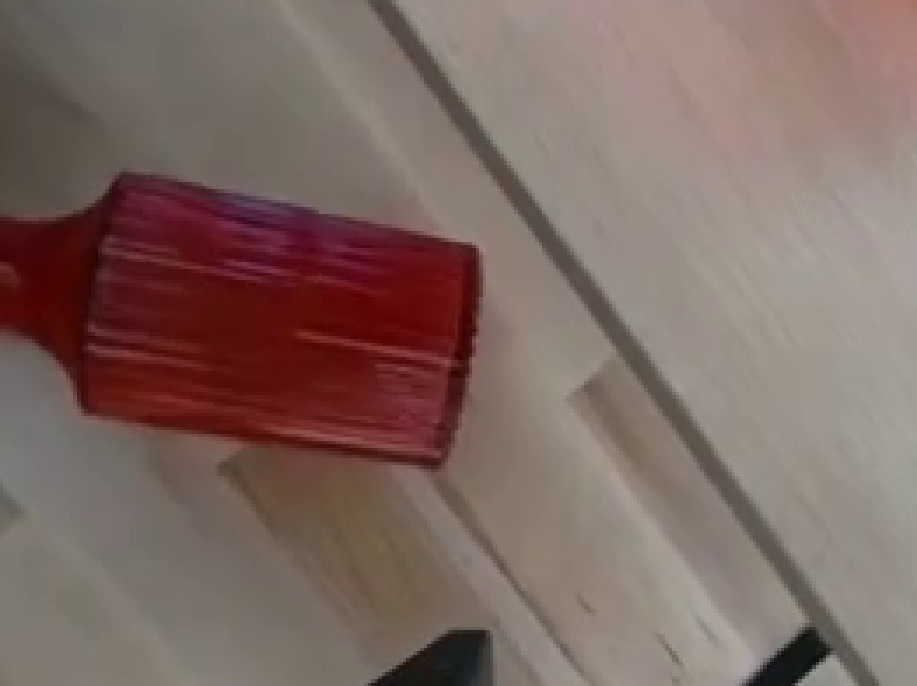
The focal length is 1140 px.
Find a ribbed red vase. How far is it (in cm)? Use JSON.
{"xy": [253, 320], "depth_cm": 24.7}
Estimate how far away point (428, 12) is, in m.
0.183
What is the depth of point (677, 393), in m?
0.195
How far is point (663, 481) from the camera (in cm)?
34.8
